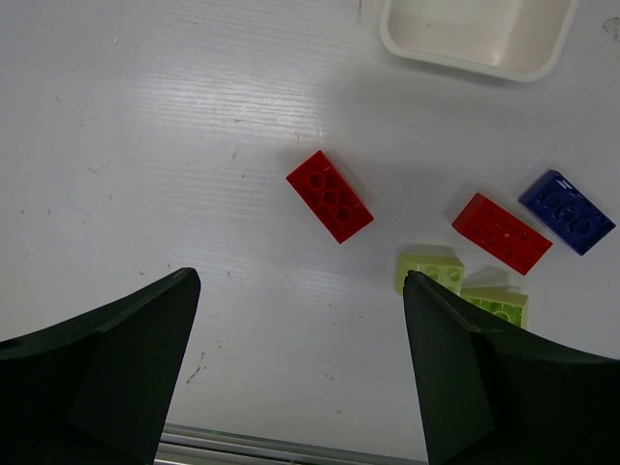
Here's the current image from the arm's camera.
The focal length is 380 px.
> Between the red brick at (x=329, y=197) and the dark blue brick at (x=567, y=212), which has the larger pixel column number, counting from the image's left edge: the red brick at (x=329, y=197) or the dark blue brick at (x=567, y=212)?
The dark blue brick
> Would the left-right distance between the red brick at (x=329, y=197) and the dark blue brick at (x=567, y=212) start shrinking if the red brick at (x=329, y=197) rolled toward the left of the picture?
No
